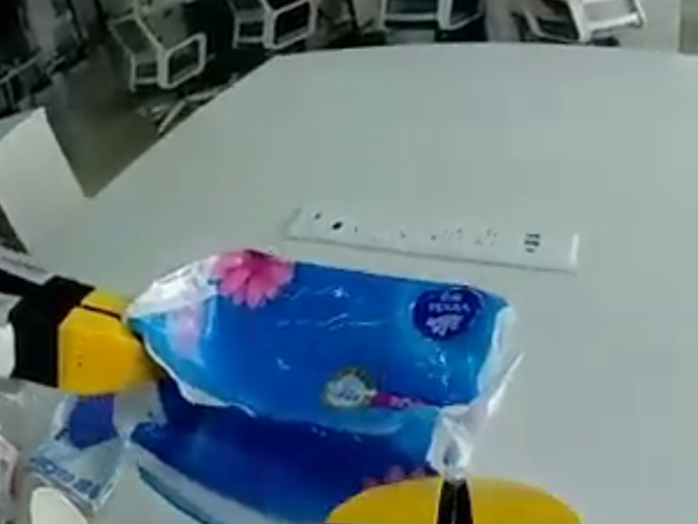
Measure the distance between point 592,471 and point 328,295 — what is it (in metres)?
0.20

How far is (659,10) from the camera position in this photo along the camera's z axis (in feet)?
6.71

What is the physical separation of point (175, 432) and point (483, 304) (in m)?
0.12

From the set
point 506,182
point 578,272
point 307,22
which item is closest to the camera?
point 578,272

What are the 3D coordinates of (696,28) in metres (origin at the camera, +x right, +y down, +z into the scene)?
(2.724, -1.938, 2.898)

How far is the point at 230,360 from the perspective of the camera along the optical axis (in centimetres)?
17.4

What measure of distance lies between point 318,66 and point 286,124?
11.22 inches

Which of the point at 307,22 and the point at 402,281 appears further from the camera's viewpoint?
the point at 307,22

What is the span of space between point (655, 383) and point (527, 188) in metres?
0.26

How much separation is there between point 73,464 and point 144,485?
82mm

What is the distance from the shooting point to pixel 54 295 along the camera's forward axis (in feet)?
0.55

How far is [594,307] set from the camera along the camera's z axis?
0.34 metres

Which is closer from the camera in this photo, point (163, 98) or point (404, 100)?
point (404, 100)

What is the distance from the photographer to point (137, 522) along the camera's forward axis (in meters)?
0.30

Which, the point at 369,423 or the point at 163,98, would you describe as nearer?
the point at 369,423

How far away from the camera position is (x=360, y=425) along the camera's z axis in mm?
145

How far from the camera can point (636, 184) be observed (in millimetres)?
441

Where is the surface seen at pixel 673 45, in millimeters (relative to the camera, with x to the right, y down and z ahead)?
(1820, -1285, 2174)

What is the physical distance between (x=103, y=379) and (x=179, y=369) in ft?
0.10

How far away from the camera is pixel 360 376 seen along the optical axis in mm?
157

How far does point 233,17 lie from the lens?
9.682 feet

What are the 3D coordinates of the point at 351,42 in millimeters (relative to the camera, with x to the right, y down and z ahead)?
(-31, -1606, 3364)

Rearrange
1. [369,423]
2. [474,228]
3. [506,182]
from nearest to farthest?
1. [369,423]
2. [474,228]
3. [506,182]
